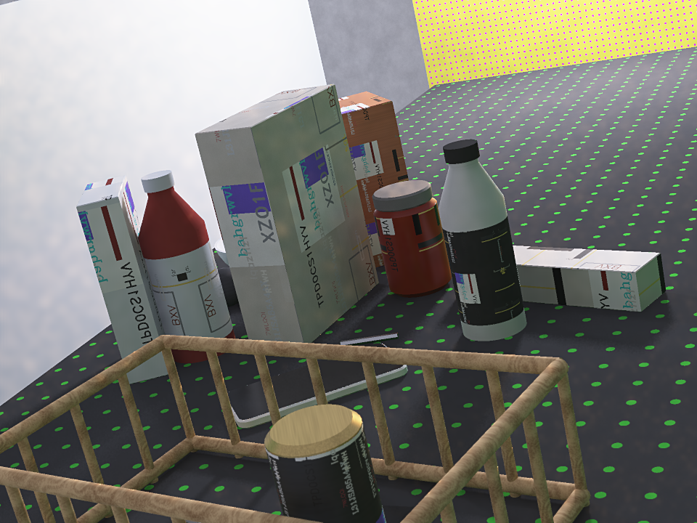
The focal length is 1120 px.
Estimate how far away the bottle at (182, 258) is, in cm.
106.9
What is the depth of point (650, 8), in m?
2.077
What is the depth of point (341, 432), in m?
0.578
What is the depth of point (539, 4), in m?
2.151
